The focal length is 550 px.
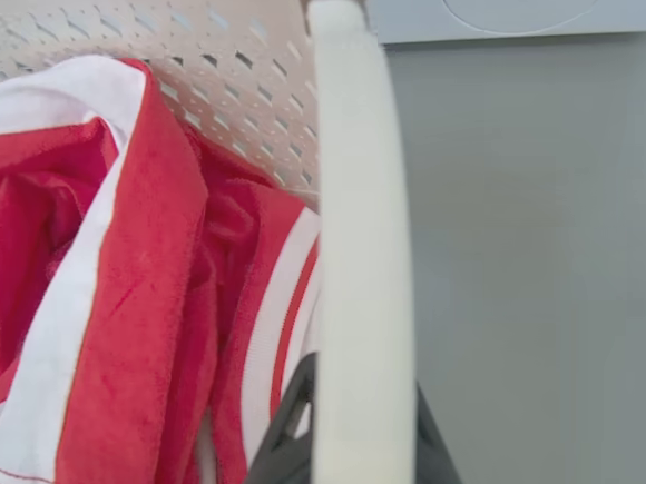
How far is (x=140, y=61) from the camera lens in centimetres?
18.6

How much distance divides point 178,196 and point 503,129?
334 mm

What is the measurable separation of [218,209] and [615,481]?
0.318 meters

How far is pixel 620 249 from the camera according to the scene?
390 mm

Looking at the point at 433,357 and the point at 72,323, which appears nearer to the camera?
the point at 72,323

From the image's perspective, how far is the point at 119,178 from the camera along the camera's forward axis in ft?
0.547

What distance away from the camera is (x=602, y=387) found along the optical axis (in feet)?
1.188

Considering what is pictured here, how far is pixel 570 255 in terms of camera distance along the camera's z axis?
398mm

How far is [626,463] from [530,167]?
0.225 m

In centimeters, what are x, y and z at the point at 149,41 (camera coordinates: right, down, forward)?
(-5.7, -6.6, 18.3)

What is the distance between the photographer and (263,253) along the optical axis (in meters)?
0.190

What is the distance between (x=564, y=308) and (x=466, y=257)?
0.080m

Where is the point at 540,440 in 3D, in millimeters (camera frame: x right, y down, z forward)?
(150, 136, 358)

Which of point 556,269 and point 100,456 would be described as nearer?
point 100,456

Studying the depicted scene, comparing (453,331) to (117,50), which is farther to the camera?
(453,331)

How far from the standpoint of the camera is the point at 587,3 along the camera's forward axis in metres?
0.373

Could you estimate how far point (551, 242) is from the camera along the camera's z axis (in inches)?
15.91

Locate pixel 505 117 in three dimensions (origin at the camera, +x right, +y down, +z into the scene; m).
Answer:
(0.149, -0.102, 0.441)

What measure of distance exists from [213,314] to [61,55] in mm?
108

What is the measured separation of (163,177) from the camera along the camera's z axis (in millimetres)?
174

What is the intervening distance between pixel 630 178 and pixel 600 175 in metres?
0.022
